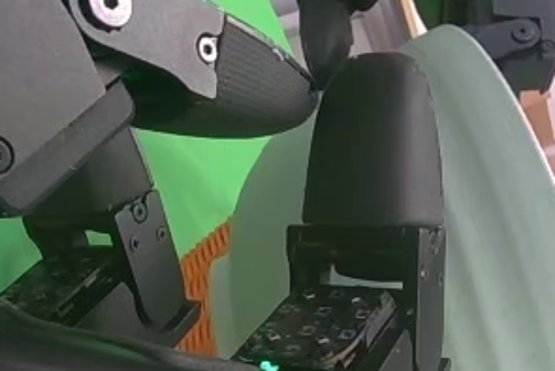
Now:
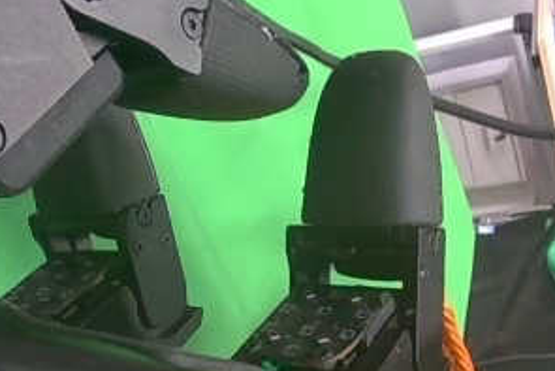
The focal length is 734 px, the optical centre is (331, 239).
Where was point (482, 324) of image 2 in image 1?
hidden
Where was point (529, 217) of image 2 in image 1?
hidden
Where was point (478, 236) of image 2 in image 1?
hidden
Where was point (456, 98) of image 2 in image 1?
hidden
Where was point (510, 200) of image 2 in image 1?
hidden
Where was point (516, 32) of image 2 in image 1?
out of view
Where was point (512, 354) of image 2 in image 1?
hidden
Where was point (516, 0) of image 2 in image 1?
out of view
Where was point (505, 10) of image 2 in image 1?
out of view
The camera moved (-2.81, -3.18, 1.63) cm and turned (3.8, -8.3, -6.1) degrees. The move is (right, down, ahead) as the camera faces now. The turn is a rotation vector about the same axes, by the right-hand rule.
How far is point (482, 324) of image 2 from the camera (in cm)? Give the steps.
Same point in image 1: hidden, so can't triangulate
Estimated depth ≈ 121.9 cm
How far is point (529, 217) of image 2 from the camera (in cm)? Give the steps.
Same point in image 1: hidden, so can't triangulate
Estimated depth ≈ 137.0 cm
